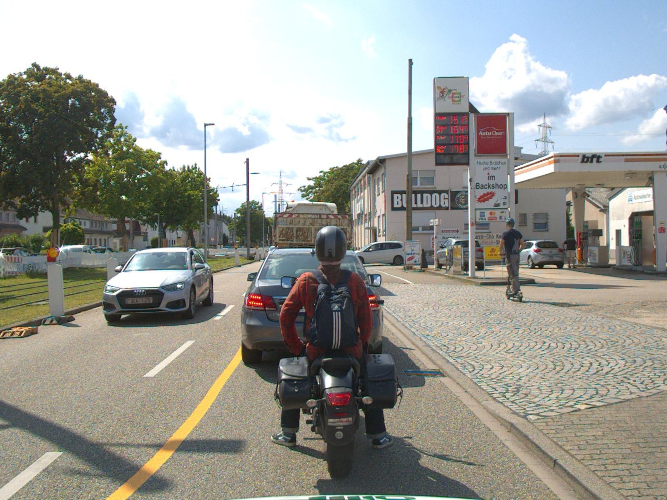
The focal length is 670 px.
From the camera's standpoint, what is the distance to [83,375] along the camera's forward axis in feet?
26.8

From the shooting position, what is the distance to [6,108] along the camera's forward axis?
39.2 meters

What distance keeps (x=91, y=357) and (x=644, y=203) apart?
43.5 meters

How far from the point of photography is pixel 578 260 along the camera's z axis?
3785cm

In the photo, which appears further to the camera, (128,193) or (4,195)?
(128,193)

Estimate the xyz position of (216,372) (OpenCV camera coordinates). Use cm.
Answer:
(-144, 144, 826)

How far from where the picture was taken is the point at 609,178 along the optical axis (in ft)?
110

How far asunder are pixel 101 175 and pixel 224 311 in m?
41.9

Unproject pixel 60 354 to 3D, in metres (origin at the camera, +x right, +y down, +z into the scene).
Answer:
(-4.04, 1.48, 9.93)

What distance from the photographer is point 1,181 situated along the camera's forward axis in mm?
38457

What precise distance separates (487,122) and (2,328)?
1880 cm

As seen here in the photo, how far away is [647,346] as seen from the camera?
945 cm

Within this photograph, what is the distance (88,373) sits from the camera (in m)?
8.25

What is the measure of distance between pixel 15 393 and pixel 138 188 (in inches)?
2066

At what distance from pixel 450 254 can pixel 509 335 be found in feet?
78.0

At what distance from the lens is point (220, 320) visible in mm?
13713

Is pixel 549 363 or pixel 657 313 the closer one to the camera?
pixel 549 363

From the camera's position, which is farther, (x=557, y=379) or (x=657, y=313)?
(x=657, y=313)

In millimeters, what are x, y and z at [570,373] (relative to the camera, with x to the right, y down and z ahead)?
(2732, 1357, 7811)

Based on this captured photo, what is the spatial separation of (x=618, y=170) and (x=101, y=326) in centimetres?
2322

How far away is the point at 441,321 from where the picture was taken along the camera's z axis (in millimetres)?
13246

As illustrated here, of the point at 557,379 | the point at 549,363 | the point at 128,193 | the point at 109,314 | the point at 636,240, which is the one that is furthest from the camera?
the point at 128,193

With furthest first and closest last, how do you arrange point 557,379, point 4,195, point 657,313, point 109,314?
point 4,195 > point 109,314 > point 657,313 > point 557,379
